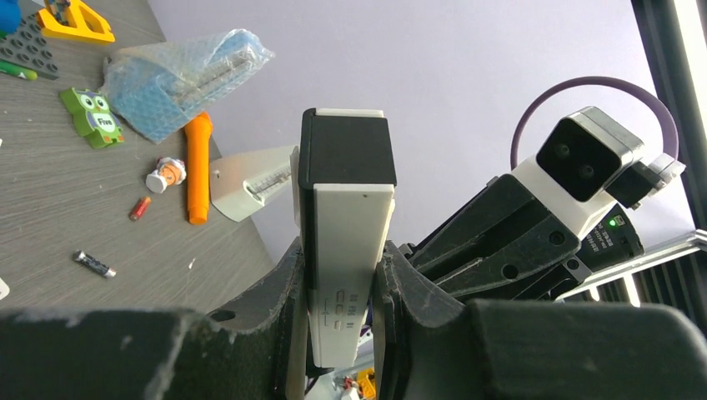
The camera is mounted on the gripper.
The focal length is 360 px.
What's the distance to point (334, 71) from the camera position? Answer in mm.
786 millimetres
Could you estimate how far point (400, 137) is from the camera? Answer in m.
0.811 metres
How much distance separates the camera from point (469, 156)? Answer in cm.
81.5 centimetres
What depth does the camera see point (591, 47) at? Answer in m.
0.765 metres
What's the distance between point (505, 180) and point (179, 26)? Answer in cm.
81.3 centimetres
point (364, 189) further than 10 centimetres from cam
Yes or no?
No
